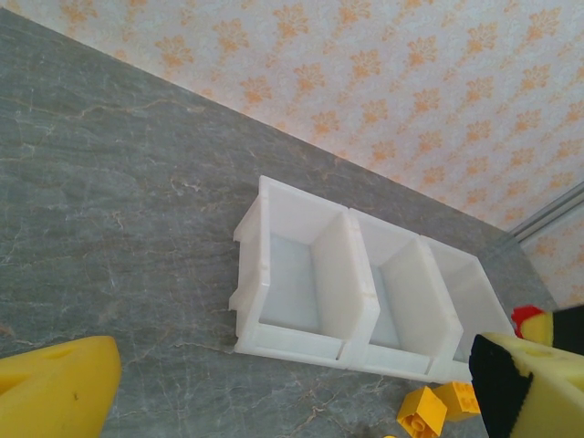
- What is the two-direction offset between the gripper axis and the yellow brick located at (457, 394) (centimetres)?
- The sideways and vertical offset from the gripper's axis to the yellow brick located at (457, 394) is 18 cm to the right and 27 cm down.
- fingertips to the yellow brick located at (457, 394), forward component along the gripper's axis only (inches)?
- Depth-wise, along the approach, the yellow brick located at (457, 394) lies in front of the fingers by 8 in.
